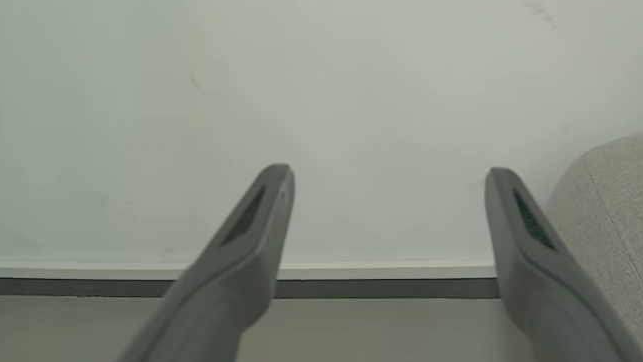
Question: checking depth order, pixel x=98, y=136 or pixel x=421, y=65 nearer the camera?
Answer: Pixel x=421, y=65

Question: Camera-wise, pixel x=166, y=9 or pixel x=188, y=206, which is closer?
Answer: Pixel x=166, y=9

Question: How far off is pixel x=74, y=76 from whoever took this picture? I need it in cm.
Answer: Roughly 69.1 centimeters

Question: Give me the depth of pixel x=258, y=69. I need it in cm.
Answer: Roughly 62.2 centimeters

Question: From the camera, how far is pixel x=529, y=77? I need it in cm.
Answer: Roughly 54.4 centimeters

